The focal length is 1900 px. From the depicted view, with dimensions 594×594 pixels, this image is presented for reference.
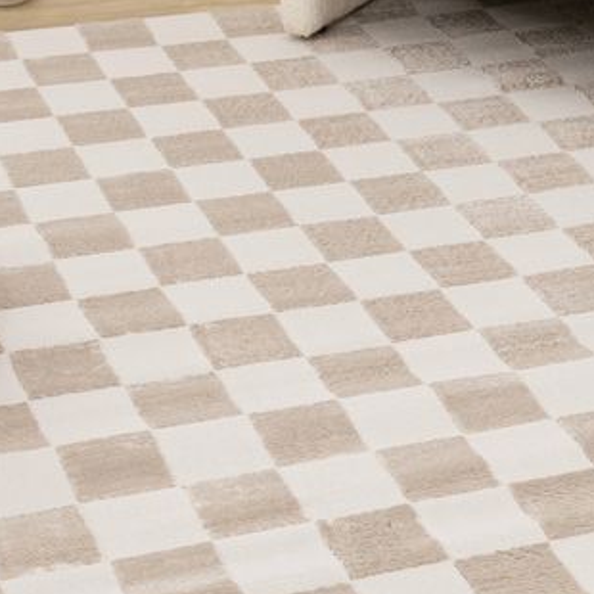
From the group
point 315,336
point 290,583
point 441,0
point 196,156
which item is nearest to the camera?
point 290,583

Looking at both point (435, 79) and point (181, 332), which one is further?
point (435, 79)

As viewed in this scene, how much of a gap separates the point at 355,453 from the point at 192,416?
219mm

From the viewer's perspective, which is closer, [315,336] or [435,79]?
[315,336]

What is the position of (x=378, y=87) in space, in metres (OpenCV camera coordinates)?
(0.14, -0.37, 3.35)

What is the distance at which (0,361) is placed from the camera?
2549mm

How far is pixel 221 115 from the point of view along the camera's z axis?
10.6ft

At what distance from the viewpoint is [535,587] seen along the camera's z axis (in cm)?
215

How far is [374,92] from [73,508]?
1.28 m

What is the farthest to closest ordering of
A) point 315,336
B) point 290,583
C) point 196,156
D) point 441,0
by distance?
point 441,0 → point 196,156 → point 315,336 → point 290,583

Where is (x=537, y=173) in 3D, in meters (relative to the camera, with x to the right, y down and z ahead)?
(0.39, -0.20, 3.06)

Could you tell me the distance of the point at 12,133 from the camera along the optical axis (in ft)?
10.4

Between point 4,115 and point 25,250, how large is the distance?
474 millimetres

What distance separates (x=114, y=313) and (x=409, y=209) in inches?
21.2

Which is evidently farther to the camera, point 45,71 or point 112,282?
point 45,71

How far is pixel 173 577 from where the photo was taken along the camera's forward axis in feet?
7.08

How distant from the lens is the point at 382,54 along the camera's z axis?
3470mm

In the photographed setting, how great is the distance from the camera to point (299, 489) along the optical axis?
7.56 ft

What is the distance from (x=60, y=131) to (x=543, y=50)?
36.6 inches

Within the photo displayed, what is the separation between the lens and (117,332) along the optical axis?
103 inches

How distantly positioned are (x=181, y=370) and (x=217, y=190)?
20.9 inches

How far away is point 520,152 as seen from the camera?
3129 mm

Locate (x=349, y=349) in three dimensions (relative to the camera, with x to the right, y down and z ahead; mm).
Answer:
(72, 71, 2584)
